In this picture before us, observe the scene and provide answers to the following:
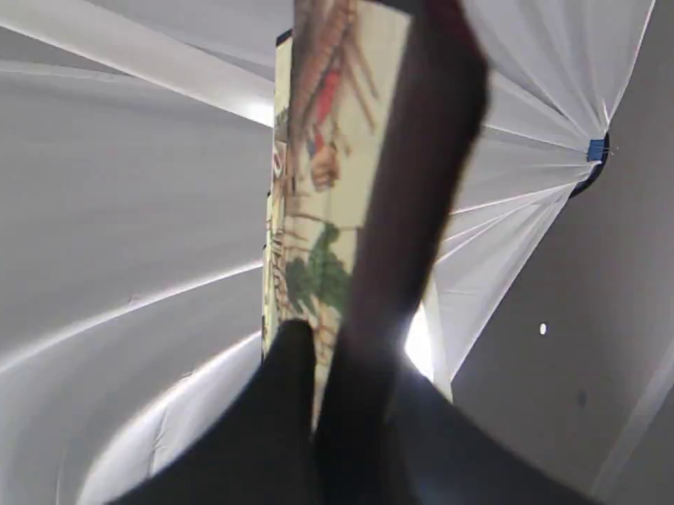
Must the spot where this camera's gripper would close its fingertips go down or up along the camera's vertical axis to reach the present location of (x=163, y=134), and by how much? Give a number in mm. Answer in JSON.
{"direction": "up", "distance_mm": 273}

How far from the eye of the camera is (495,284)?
186.1cm

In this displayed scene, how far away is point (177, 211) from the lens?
4.500 feet

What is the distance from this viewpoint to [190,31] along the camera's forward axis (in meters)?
1.24

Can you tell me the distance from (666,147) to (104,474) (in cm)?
297.2

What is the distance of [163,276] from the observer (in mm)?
1405

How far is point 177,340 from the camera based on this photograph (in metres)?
1.47

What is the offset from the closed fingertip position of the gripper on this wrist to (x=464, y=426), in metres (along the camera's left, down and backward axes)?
(-0.017, -0.001, 0.042)

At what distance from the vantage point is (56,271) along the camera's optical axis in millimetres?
1356

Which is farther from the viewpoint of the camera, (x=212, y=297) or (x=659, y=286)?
(x=659, y=286)

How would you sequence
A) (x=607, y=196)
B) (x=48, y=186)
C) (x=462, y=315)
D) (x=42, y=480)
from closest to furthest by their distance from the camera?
(x=48, y=186), (x=42, y=480), (x=462, y=315), (x=607, y=196)

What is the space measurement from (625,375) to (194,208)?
129.25 inches

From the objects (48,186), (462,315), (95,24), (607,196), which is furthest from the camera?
(607,196)

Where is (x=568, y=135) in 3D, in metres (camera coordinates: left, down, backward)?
(-0.568, -0.289, -1.559)

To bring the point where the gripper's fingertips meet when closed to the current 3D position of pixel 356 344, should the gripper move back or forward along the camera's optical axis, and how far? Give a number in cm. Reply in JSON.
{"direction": "back", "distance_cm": 3.0}

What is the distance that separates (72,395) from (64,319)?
0.19 metres

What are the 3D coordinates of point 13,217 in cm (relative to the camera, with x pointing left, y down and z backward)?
(67.3, -7.3, -130.9)

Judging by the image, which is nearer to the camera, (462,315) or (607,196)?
(462,315)

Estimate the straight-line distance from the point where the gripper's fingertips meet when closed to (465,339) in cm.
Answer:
186.0

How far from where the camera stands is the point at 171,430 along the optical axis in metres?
1.57

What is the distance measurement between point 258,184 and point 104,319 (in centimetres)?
45.3

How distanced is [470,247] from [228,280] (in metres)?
0.71

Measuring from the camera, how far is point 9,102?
1250mm

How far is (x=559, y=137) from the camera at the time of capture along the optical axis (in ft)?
5.11

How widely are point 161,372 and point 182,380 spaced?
55 millimetres

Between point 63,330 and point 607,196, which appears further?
point 607,196

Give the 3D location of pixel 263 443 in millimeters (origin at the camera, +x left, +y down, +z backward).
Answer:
(9, 22, -76)
